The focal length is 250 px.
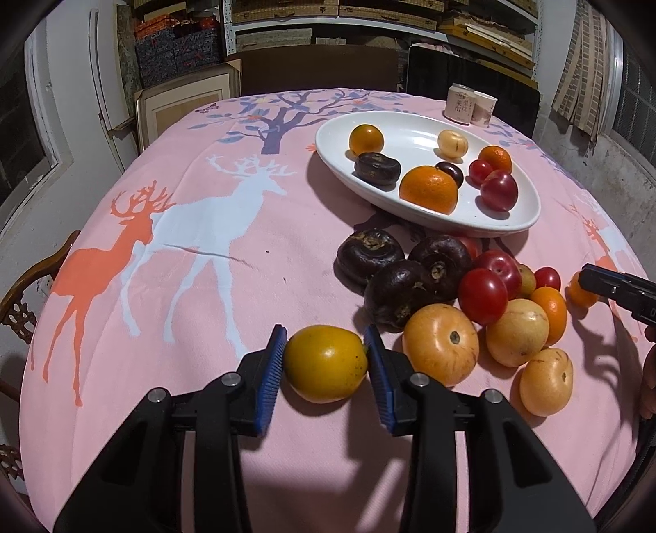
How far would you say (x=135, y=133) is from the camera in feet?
3.350

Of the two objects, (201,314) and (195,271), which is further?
(195,271)

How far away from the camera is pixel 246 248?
17.5cm

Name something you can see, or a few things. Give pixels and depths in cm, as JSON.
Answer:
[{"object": "tablecloth", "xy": [196, 253], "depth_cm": 17.2}, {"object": "yellow-orange fruit", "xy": [325, 363], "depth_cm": 9.5}, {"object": "white oval plate", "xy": [410, 135], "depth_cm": 30.4}]

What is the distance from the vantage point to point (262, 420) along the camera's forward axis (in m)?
0.066

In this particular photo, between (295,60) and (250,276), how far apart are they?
4.350 ft

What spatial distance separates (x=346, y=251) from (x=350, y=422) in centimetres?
9.9

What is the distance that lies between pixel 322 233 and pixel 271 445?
0.147 metres

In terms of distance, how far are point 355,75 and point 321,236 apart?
1300 mm

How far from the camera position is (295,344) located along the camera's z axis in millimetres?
104

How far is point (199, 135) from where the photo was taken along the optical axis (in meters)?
0.332

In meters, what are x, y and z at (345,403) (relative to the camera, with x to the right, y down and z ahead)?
(0.010, 0.067, 0.113)

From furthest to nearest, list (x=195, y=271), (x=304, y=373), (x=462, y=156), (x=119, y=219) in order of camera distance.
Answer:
1. (x=462, y=156)
2. (x=119, y=219)
3. (x=195, y=271)
4. (x=304, y=373)

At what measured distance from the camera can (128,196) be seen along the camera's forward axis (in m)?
0.217

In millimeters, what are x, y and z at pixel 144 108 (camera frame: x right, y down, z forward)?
(-1003, -904, 916)

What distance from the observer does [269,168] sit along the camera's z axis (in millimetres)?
254

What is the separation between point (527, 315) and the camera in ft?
0.330

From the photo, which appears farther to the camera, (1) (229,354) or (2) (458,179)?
(2) (458,179)
